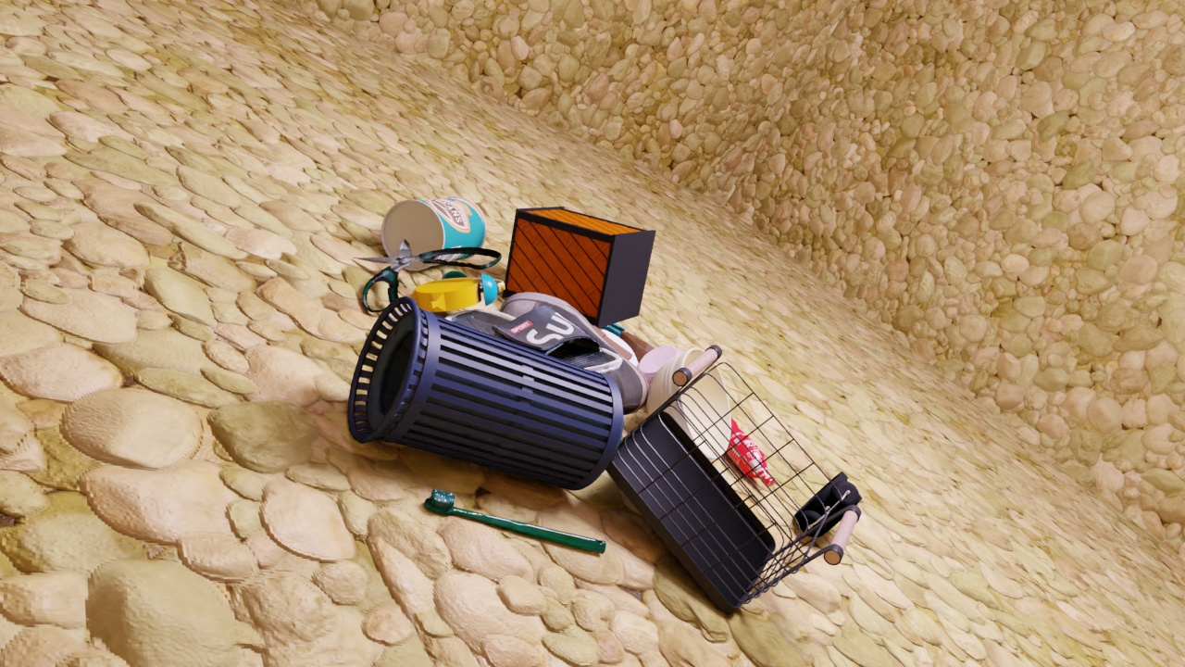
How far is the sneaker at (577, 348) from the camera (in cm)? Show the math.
Opposite edges: (502, 305), (646, 394)
Actual span parallel to the image plane ~ 22.1 cm
Apparent span = sqrt((646 - 502)**2 + (394 - 305)**2) = 169 px
Focal length ~ 850 px
Distance from the camera = focal length * actual span / apparent span = 850 * 22.1 / 169 = 111.2 cm
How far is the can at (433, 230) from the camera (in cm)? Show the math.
Opposite edges: (381, 228), (485, 222)
Actual span parallel to the image plane ~ 15.6 cm
Apparent span = sqrt((485 - 381)**2 + (228 - 222)**2) = 104 px
Distance from the camera = focal length * actual span / apparent span = 850 * 15.6 / 104 = 127.5 cm
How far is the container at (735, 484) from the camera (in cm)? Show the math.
Opposite edges: (675, 389), (838, 563)
Actual span parallel to the image plane ~ 25.3 cm
Apparent span = sqrt((838 - 675)**2 + (563 - 389)**2) = 238 px
Distance from the camera = focal length * actual span / apparent span = 850 * 25.3 / 238 = 90.4 cm
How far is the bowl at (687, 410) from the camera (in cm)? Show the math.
Opposite edges: (710, 348), (710, 460)
Actual span parallel to the image plane ~ 15.1 cm
Apparent span = 460 - 348 = 112 px
Distance from the camera = focal length * actual span / apparent span = 850 * 15.1 / 112 = 114.6 cm
